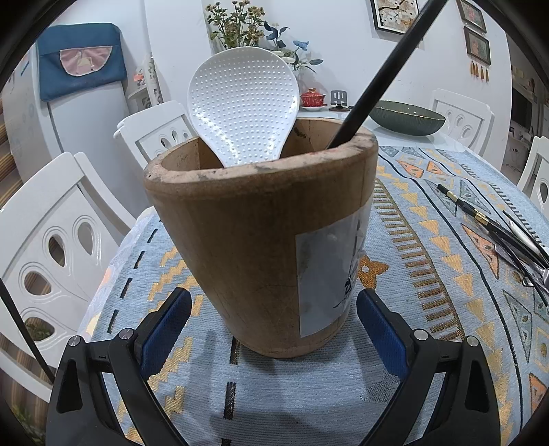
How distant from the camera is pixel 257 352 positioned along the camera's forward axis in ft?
0.403

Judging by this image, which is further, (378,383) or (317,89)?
(317,89)

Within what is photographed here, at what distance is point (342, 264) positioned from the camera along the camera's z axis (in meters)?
0.068

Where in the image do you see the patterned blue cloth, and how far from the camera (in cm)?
(429, 247), 16.3 cm

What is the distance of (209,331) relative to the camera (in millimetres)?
137

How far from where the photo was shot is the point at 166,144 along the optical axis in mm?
474

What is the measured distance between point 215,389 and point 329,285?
105 millimetres

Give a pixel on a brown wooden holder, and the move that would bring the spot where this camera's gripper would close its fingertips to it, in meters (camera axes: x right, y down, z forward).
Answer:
(254, 240), offset (-0.004, -0.032, -0.080)

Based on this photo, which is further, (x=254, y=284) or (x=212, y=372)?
(x=212, y=372)

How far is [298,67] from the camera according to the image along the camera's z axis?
2.187 ft

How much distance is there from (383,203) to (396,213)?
0.022 meters

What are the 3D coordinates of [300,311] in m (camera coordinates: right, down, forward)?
(0.011, 0.031, 0.077)

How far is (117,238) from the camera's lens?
310 mm

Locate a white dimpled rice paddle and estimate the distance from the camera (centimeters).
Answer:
(242, 110), 9.7 centimeters

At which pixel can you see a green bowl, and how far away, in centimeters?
(407, 118), 38.7 centimeters

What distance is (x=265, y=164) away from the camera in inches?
1.72

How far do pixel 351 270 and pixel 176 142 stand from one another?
0.600m

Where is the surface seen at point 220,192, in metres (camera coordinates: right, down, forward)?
(-0.011, -0.008, 0.043)

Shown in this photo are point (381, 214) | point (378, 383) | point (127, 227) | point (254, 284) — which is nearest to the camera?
point (254, 284)

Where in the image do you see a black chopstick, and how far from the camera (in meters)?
(384, 72), 0.044 meters

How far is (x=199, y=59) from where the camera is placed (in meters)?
0.542

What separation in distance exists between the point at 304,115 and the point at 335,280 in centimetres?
79.5
